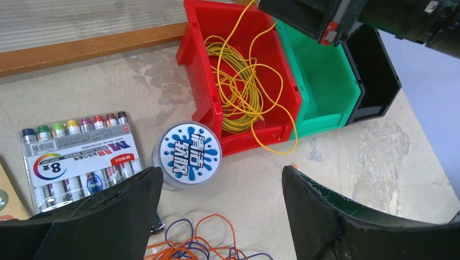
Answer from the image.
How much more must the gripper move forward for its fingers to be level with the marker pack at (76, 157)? 5.5 cm
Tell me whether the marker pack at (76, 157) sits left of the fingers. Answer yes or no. yes
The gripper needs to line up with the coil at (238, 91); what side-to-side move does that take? right by 1.5 cm
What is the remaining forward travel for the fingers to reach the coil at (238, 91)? 17.7 cm
